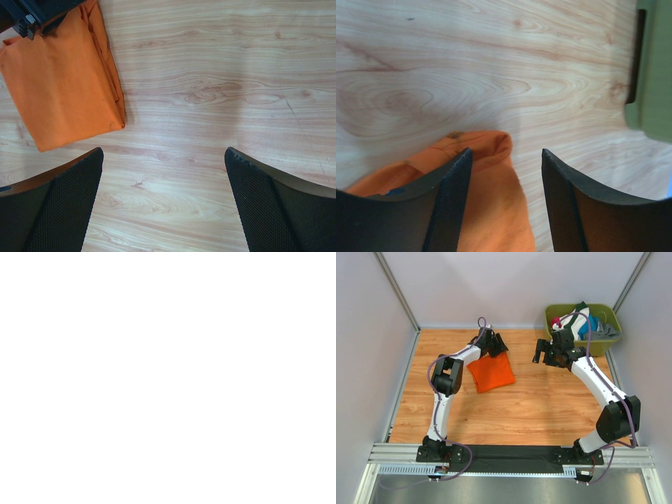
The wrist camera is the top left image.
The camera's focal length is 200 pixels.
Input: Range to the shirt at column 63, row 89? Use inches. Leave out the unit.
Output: 13.0
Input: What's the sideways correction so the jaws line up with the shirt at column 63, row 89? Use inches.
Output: 6.5 to the left
